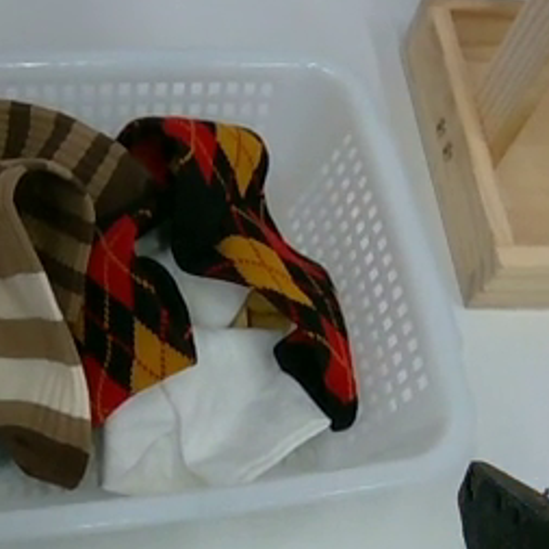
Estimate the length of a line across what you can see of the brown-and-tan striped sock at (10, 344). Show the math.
Actual size: about 14.3 cm
Opposite edges: (10, 163), (10, 454)
Size in pixels = 454 - 163 = 291 px
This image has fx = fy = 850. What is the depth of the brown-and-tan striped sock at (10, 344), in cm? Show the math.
Distance from the camera = focal length * actual size / size in pixels = 850 * 14.3 / 291 = 41.8 cm
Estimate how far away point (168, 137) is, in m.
0.437
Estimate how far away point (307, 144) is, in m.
0.510
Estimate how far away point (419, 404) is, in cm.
41.7
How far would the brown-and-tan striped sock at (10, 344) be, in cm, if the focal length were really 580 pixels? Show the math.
Distance from the camera = focal length * actual size / size in pixels = 580 * 14.3 / 291 = 28.5 cm
